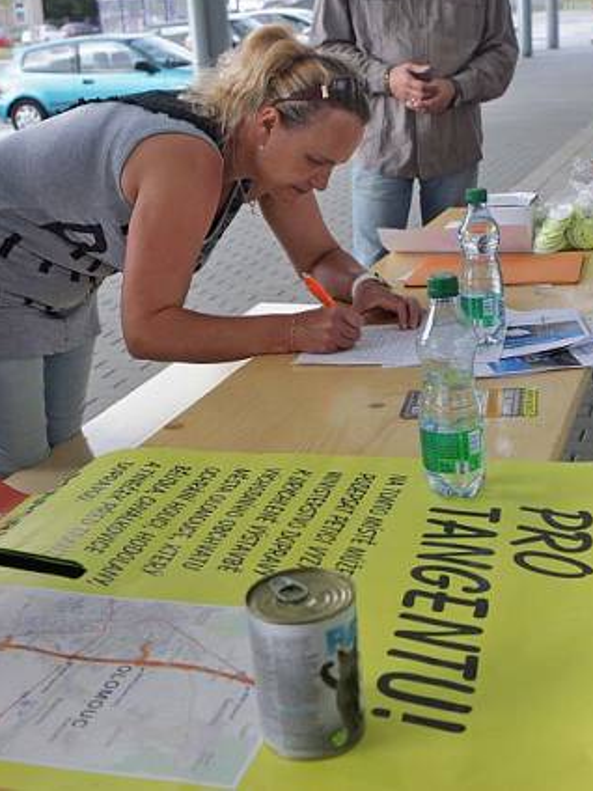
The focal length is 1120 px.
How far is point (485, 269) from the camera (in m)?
2.55
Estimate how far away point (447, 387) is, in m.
1.38
